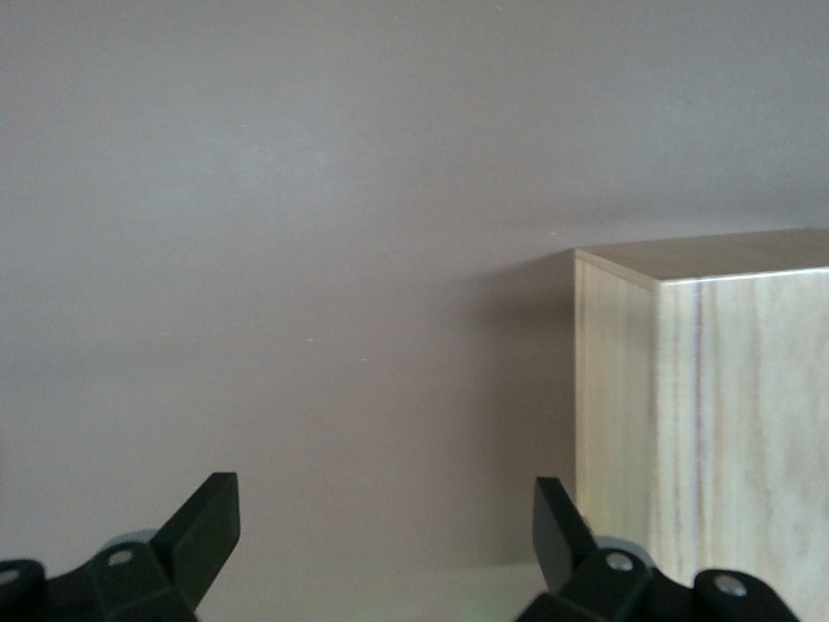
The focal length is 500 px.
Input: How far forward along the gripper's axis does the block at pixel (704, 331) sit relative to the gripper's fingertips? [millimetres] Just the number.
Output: 210
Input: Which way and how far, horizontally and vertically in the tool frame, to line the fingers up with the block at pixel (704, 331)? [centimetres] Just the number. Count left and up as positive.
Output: [-22.1, 3.3]
